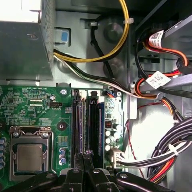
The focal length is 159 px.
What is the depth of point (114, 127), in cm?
20.1
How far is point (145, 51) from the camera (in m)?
0.201
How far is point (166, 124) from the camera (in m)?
0.229
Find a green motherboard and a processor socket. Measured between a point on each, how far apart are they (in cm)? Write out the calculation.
Green motherboard: at (5, 104), depth ≈ 19.6 cm
Processor socket: at (30, 154), depth ≈ 19.0 cm
Gap in the image plane ≈ 6.8 cm
Depth gap = 19.6 − 19.0 = 0.6 cm
Total distance = √(gap in the image plane² + depth gap²) = √(6.8² + 0.6²) = 6.8 cm
